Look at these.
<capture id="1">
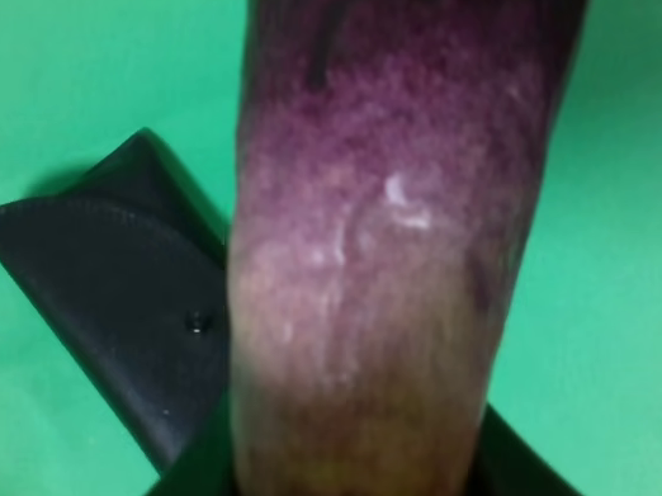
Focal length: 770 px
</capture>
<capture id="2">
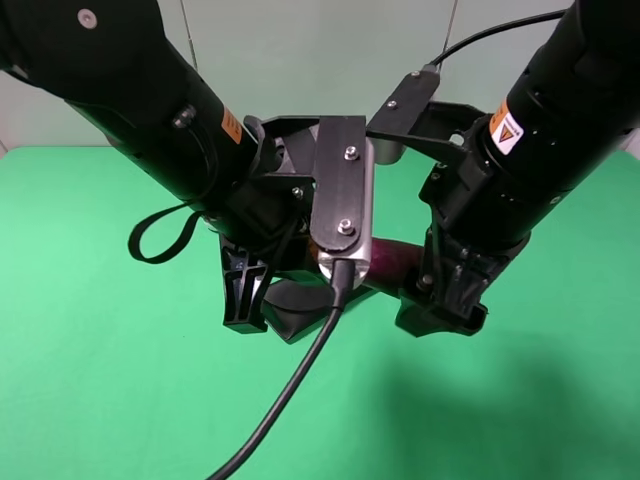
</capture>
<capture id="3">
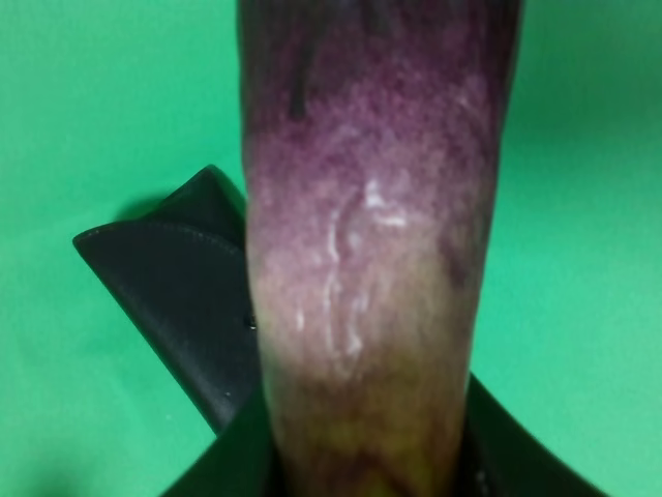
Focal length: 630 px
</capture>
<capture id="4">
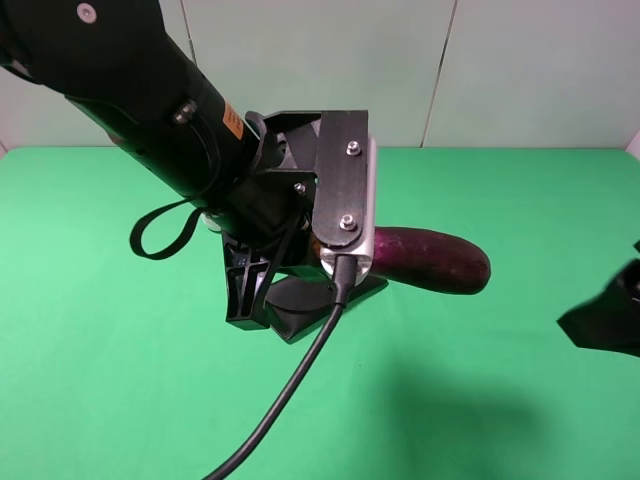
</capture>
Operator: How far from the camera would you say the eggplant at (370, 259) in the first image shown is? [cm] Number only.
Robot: 6.7
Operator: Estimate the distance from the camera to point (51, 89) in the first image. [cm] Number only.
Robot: 17.2
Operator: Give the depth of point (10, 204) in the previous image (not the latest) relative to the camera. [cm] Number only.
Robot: 18.6
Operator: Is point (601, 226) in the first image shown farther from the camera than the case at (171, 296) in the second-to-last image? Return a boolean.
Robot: True
